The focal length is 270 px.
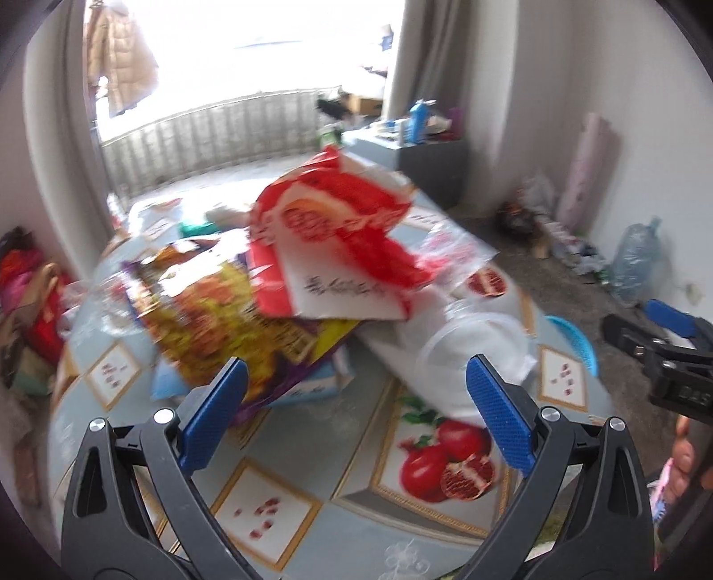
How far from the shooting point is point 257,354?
0.168 m

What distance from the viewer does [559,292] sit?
982 millimetres

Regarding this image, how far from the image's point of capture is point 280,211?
0.261 metres

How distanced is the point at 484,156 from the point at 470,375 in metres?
1.501

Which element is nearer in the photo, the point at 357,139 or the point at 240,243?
the point at 240,243

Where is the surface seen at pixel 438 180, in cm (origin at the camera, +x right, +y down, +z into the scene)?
(39.0, -50.5, 123.7)

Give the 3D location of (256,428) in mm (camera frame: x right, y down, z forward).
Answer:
(-79, 111, 179)

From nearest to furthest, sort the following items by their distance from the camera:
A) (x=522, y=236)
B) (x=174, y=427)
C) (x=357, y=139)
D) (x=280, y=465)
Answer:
(x=174, y=427) < (x=280, y=465) < (x=357, y=139) < (x=522, y=236)

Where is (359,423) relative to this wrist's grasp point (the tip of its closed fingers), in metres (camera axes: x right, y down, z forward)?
(0.001, 0.070, 0.058)

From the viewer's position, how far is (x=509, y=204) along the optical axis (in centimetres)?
131.8

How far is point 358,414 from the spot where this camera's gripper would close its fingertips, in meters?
0.091

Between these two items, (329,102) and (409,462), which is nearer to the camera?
(409,462)

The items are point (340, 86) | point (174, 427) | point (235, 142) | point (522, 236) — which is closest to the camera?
point (174, 427)

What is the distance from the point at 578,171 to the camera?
3.415 ft

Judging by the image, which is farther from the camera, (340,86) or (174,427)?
(340,86)

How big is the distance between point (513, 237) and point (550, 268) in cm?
27.2

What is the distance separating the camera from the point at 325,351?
19.3 cm

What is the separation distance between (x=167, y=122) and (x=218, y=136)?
0.481m

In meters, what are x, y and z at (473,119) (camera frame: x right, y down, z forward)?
(0.638, -0.909, 1.221)

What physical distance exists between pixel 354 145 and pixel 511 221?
859mm

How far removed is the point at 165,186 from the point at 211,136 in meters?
0.589

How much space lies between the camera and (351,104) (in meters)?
1.475

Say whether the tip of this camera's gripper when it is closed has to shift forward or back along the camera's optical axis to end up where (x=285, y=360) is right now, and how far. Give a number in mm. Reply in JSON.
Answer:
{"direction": "forward", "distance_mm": 46}

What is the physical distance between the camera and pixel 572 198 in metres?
1.143

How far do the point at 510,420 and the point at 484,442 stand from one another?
0.454ft

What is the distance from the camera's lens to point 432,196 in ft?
4.182

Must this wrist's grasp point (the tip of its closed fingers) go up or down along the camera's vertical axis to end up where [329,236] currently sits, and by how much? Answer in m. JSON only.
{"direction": "up", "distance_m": 0.084}
